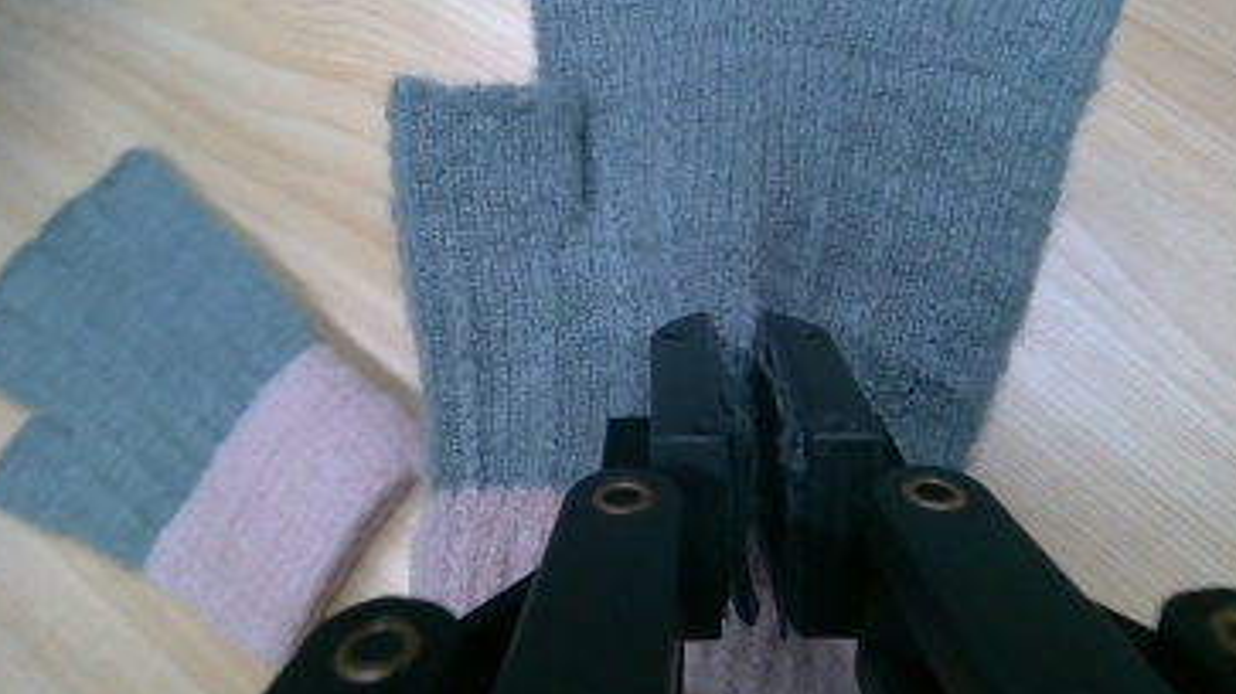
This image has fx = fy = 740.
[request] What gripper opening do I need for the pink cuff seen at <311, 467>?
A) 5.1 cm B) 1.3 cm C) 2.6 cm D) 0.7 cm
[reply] A
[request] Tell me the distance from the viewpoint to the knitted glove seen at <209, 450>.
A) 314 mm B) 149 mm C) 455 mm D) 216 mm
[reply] D
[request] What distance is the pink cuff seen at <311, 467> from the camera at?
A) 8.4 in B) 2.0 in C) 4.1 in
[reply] A
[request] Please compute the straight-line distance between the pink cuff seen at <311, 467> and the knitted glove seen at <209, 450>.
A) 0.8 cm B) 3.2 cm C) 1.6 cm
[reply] B
